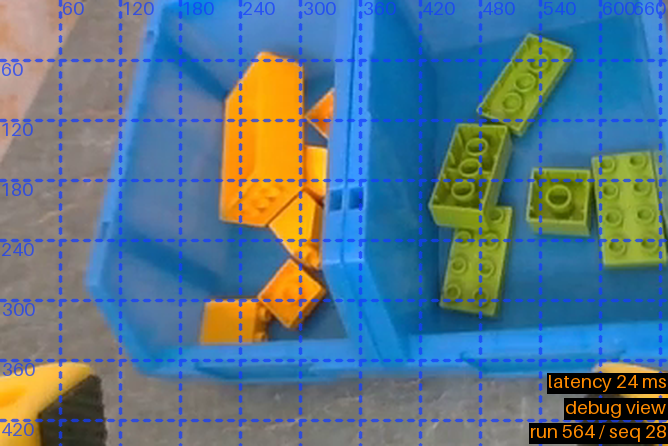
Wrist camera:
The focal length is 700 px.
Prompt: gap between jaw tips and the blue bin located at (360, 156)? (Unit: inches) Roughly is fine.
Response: 10

